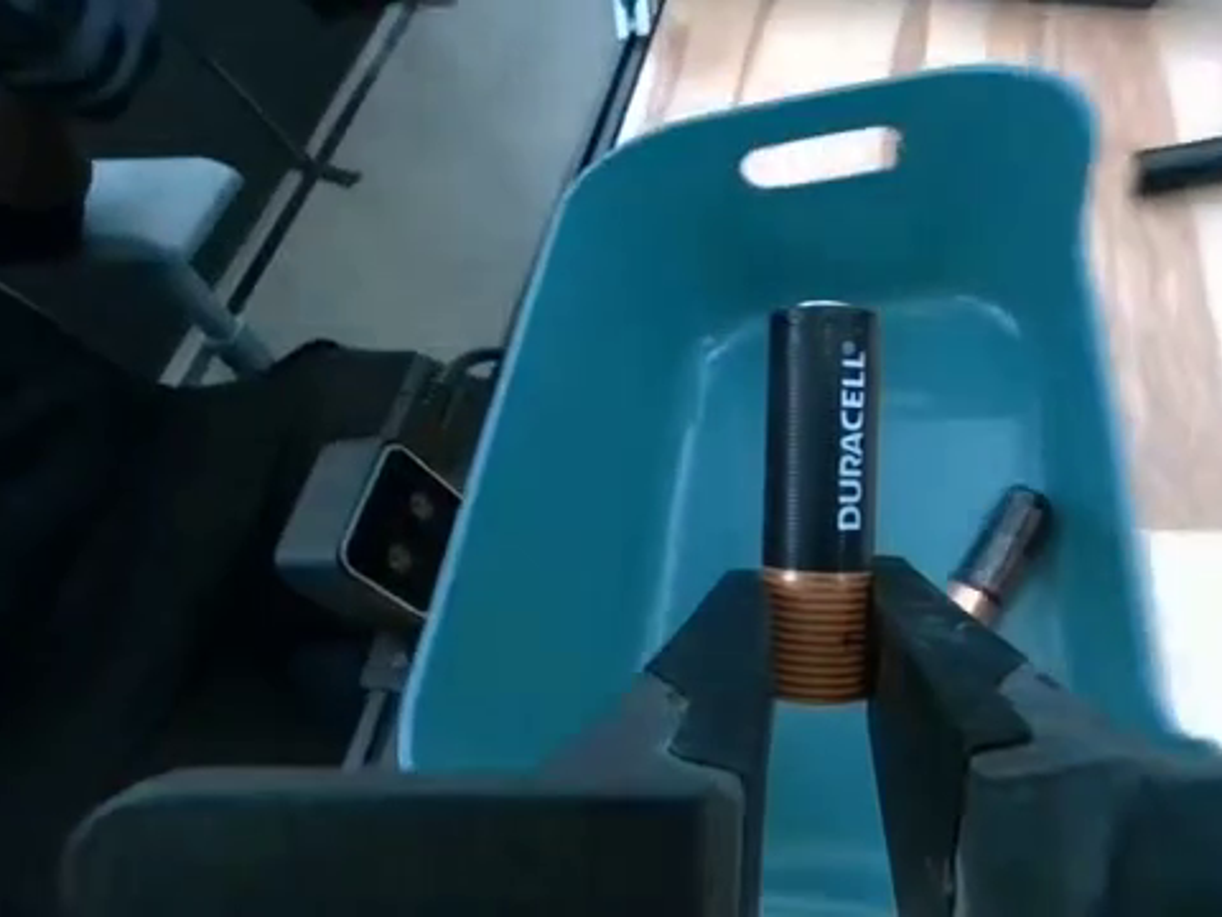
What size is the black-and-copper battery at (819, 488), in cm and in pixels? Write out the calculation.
Physical span ≈ 4.7 cm
Opposite edges: (813, 702), (826, 304)
Span in pixels = √((826 − 813)² + (702 − 304)²) = 398 px
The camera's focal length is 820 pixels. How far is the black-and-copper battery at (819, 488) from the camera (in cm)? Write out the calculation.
Depth = focal length × physical span ÷ span in pixels = 820 × 4.7 ÷ 398 = 9.7 cm
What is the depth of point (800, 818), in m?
0.20
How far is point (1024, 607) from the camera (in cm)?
21.5
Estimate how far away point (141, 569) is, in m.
0.49
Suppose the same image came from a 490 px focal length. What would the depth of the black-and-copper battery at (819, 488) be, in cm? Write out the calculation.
Depth = focal length × physical span ÷ span in pixels = 490 × 4.7 ÷ 398 = 5.8 cm
